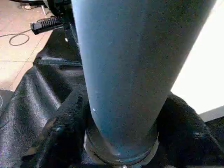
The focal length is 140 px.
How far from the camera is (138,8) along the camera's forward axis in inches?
1.35

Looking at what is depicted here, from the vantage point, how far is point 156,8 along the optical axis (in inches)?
1.34

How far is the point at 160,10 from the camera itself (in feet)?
0.112

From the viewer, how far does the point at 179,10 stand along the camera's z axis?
0.113 feet

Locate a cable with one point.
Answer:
(17, 38)
